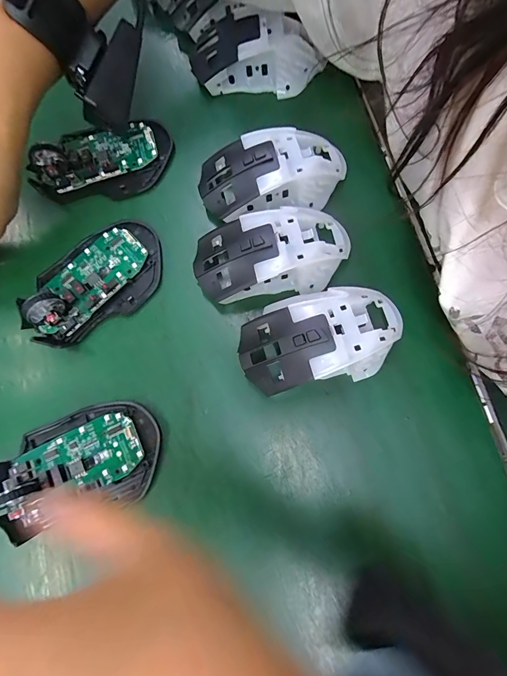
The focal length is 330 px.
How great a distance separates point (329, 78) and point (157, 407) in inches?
12.47

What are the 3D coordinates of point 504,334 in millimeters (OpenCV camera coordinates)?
(144, -2, 184)

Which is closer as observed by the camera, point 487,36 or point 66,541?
point 66,541

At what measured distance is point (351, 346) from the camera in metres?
0.211

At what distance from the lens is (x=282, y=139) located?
24.9cm

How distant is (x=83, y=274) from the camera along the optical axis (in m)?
0.267

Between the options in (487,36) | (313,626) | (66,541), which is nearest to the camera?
(66,541)

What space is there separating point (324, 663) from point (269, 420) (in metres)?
0.146

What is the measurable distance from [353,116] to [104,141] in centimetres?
22.0

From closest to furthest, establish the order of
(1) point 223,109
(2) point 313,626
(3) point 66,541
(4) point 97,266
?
(3) point 66,541 → (2) point 313,626 → (4) point 97,266 → (1) point 223,109

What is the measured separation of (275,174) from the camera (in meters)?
0.242

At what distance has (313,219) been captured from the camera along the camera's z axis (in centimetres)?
24.3

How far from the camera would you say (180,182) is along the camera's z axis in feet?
0.951

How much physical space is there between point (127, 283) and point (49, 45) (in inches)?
6.09

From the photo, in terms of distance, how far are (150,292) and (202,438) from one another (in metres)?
0.118

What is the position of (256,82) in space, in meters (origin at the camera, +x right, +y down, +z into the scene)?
(0.003, -0.221, 0.295)

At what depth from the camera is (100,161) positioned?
0.940 ft

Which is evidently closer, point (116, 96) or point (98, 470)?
point (98, 470)

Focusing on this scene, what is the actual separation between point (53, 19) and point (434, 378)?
34.1cm

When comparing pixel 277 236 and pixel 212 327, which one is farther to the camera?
pixel 212 327

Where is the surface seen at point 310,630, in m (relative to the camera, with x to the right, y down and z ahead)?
(0.035, 0.182, 0.204)

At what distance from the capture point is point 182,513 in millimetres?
228

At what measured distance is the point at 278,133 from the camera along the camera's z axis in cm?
25.2
